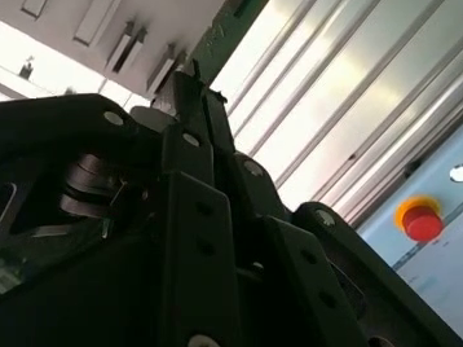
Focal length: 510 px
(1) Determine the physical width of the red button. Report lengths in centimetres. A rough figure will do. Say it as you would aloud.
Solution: Three centimetres
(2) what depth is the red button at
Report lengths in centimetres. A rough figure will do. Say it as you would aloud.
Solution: Forty-one centimetres
